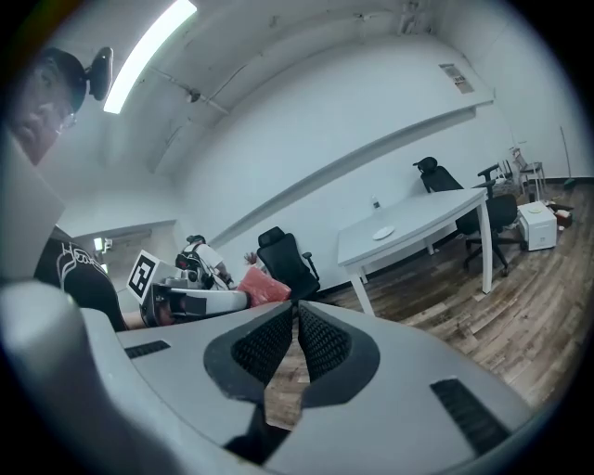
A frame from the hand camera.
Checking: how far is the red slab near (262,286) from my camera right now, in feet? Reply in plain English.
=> Depth: 0.6 ft.
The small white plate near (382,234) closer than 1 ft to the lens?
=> no
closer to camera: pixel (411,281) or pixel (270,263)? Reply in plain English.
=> That would be pixel (411,281).
